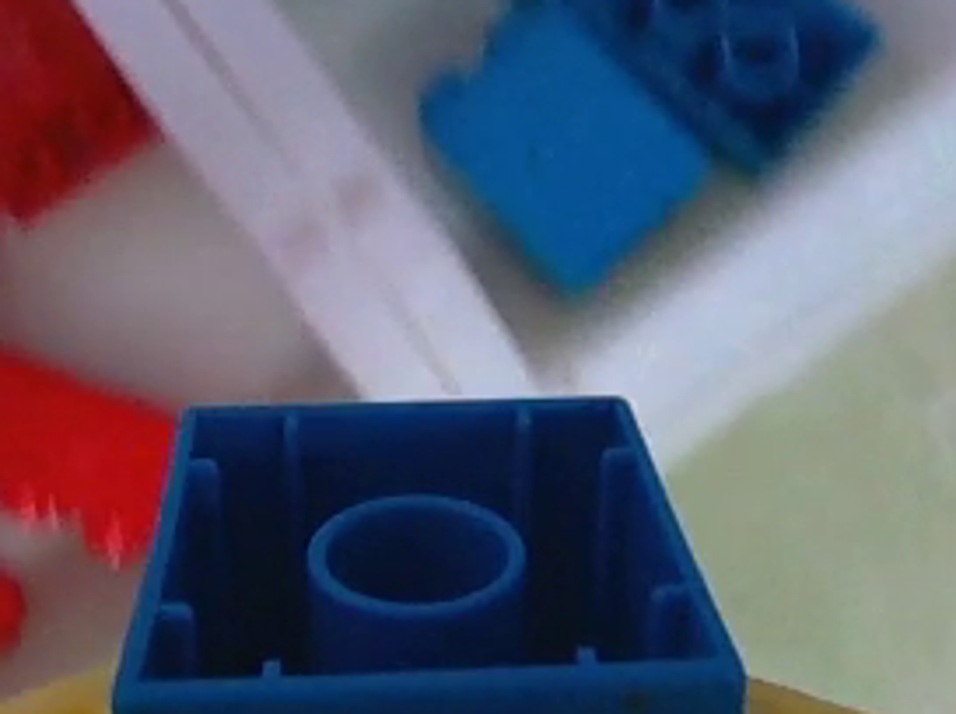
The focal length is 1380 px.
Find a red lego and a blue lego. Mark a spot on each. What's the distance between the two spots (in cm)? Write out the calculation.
Red lego: at (43, 113), depth ≈ 24.8 cm
Blue lego: at (565, 148), depth ≈ 23.0 cm
Offset across the image ≈ 9.2 cm
Depth offset = 24.8 − 23.0 = 1.8 cm
Straight-line distance = √(offset across the image² + depth offset²) = √(9.2² + 1.8²) = 9.4 cm
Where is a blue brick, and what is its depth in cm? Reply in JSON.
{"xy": [432, 691], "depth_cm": 6.4}
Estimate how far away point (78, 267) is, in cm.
26.3
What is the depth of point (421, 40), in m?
0.27
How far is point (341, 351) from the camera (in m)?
0.18
